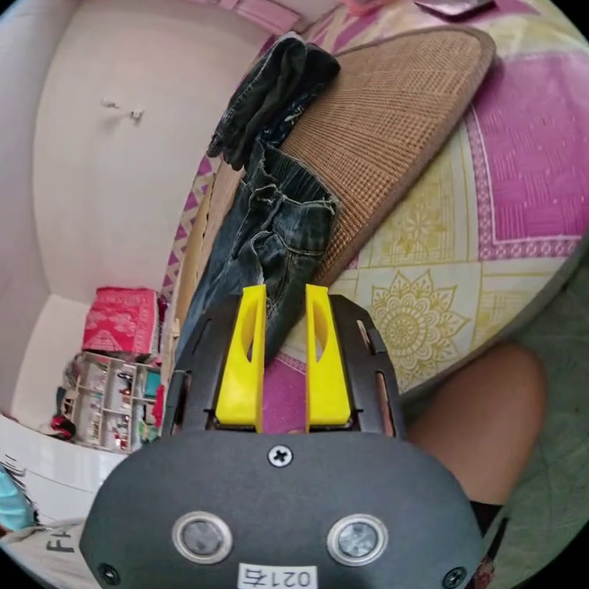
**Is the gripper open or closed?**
It is open.

**Can you tell how far the spot at [126, 391] is from the camera?**
215.1 centimeters.

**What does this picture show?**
A gripper with yellow fingers is held over a pair of dark blue jeans lying on a woven mat on a bed with a patterned sheet, with a person's bare leg nearby.

**Give me the difference in range between the spot at [201, 195] and the spot at [386, 276], the first being farther.**
177.0 centimeters.

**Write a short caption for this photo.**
A gripper with yellow fingers reaches toward jeans on a bed.

**Give me the depth of the jeans located at [277, 235].**
29.7 centimeters.

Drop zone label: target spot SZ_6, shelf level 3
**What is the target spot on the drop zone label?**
SZ_6

